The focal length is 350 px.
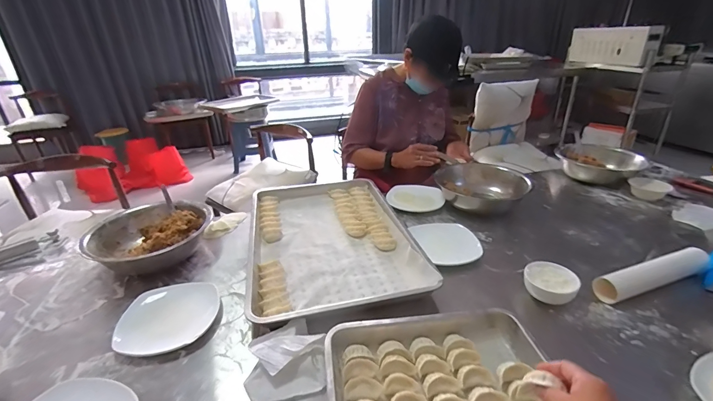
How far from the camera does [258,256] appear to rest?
819 mm

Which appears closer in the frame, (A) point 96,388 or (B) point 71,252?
(A) point 96,388

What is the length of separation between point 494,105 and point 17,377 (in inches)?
71.05

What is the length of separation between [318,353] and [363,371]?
78 millimetres

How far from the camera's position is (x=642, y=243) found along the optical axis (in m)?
0.848

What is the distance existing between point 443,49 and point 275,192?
672 mm

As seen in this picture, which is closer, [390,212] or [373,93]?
[390,212]

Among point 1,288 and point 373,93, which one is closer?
point 1,288

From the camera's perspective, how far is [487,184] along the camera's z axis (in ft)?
3.507

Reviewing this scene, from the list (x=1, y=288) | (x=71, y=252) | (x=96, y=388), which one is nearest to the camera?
(x=96, y=388)

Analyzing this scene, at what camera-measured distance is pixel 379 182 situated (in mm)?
1276

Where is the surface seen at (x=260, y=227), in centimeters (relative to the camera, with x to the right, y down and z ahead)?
(-25.8, 7.2, 93.1)

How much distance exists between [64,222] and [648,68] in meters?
3.186

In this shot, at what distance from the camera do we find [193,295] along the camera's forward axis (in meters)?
0.692

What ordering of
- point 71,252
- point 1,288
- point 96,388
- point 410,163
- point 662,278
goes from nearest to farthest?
point 96,388 < point 662,278 < point 1,288 < point 71,252 < point 410,163

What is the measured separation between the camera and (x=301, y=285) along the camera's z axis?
743 mm

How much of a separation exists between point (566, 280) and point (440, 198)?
441 mm

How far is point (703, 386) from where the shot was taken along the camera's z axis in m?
0.504

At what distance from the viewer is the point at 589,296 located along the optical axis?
698mm

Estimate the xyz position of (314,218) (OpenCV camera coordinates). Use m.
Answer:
(-0.125, 0.054, 1.020)

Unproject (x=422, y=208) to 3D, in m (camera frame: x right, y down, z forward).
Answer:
(0.201, 0.023, 1.048)

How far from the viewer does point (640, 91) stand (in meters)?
2.252

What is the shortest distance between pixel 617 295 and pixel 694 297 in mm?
176
